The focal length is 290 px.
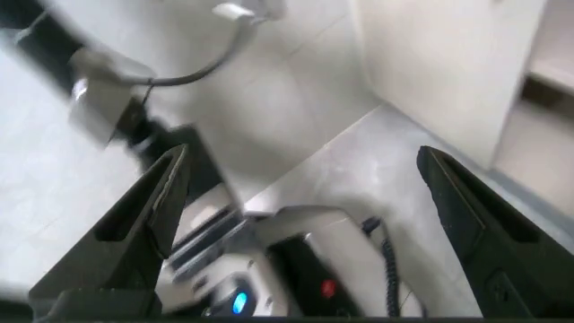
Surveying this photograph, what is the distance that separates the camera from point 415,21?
521 millimetres

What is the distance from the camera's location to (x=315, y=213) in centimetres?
81.2

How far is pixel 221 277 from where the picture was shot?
50.6cm

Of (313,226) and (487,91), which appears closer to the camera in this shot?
(487,91)

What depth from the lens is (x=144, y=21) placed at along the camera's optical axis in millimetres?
562

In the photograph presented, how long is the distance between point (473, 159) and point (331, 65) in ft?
1.36

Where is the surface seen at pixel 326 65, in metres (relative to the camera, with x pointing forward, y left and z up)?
(0.786, -0.104, 0.256)

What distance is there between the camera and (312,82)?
2.627 ft

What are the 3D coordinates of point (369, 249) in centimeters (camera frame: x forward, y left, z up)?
(73.1, -20.4, -22.1)

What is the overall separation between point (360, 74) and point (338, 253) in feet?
1.66

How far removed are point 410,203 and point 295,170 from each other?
40.5 cm

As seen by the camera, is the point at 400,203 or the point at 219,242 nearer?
the point at 219,242

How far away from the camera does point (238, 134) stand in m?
0.84

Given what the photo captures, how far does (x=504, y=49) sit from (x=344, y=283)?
564 mm

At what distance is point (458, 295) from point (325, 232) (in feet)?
1.09

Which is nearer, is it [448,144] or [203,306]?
[203,306]

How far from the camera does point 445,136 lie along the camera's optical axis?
0.67 m

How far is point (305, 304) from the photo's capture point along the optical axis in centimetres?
67.6

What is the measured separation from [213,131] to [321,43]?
36.7 cm

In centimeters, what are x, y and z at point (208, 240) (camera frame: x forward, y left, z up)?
(52.2, 14.1, -14.1)

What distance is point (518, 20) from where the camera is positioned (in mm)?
363
